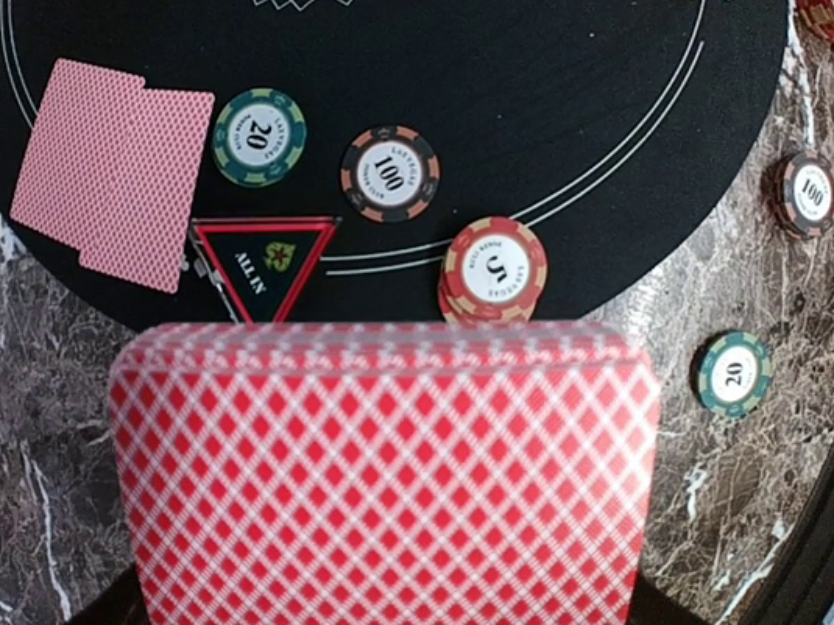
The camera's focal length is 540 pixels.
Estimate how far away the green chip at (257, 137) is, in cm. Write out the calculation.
Actual span ≈ 4.1 cm
Edges: (223, 173), (293, 102)
Apparent span = sqrt((293 - 223)^2 + (173 - 102)^2) = 100 px
Depth = focal length * actual span / apparent span = 540 * 4.1 / 100 = 22.1 cm
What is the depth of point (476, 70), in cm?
21.3
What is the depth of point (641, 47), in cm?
20.4
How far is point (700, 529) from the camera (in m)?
0.208
